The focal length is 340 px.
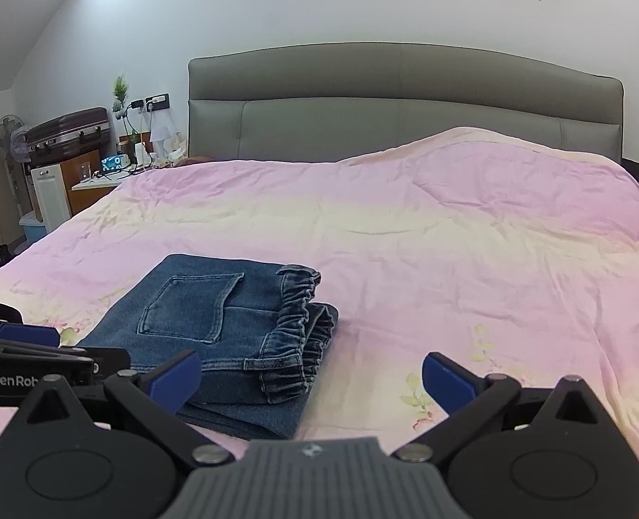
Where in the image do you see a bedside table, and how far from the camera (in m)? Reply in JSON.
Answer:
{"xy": [100, 182], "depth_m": 1.472}

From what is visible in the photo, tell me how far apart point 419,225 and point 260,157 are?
0.833 metres

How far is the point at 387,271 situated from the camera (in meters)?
0.582

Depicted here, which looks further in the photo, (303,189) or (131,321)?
(303,189)

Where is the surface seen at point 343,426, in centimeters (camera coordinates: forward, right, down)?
(32.4, 2.5, 17.1)

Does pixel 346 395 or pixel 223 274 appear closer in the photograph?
pixel 346 395

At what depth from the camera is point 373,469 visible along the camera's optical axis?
0.165 ft

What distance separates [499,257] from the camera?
602 millimetres

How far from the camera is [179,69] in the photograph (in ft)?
4.989

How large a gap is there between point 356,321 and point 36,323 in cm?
54.2

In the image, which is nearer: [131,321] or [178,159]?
[131,321]

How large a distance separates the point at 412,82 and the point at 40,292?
1.340 meters

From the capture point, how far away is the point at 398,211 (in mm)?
801

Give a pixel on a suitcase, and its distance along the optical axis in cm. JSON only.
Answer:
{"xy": [70, 133], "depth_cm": 147.1}

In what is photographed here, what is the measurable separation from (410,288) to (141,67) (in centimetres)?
192.5

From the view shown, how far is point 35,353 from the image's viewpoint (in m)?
0.107

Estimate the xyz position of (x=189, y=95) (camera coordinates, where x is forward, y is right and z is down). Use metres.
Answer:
(1.453, -0.621, -0.799)

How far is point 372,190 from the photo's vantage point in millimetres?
906

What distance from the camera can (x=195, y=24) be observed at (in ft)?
4.561
